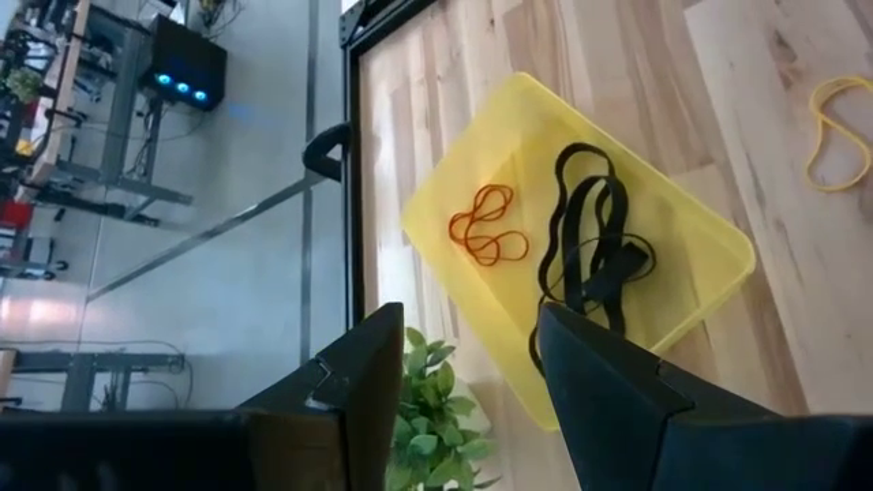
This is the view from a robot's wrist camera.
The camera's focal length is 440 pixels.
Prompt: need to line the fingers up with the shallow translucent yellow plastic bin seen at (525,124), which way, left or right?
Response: Pretty sure it's right.

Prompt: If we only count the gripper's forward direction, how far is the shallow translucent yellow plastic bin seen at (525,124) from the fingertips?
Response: 35.5 centimetres.

